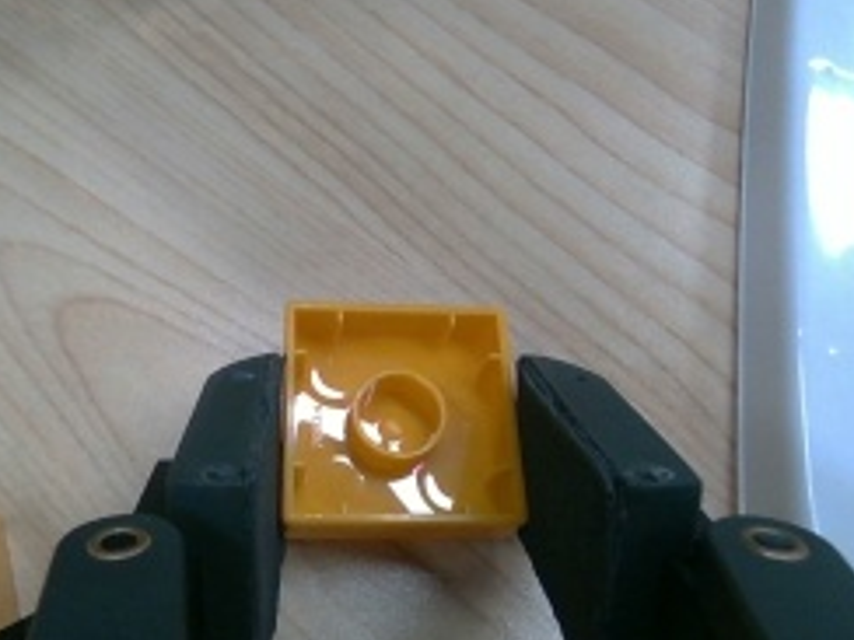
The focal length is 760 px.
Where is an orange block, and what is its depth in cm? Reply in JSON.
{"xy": [397, 424], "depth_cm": 9.3}
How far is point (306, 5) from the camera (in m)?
0.15
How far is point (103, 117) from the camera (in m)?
0.14
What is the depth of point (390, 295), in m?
0.12
